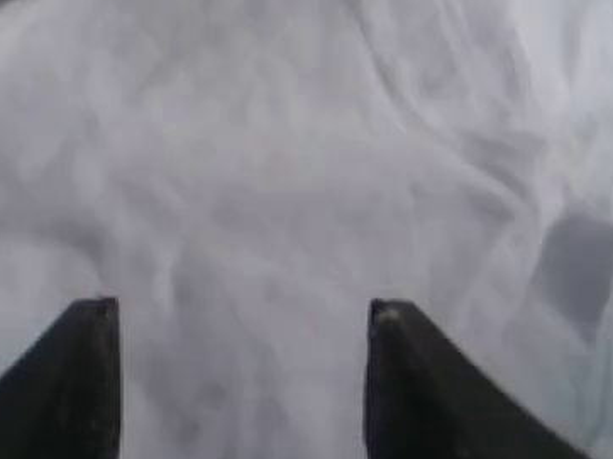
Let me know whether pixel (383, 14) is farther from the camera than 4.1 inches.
yes
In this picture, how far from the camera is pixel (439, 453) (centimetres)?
About 9.0 centimetres.
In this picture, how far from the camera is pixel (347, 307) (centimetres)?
About 20.7 centimetres from the camera.
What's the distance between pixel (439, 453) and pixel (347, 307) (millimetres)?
That's roughly 118 millimetres.
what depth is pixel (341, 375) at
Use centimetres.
Pixel (341, 375) sits about 21.9 centimetres away.
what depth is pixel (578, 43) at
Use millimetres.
It's roughly 285 millimetres from the lens.
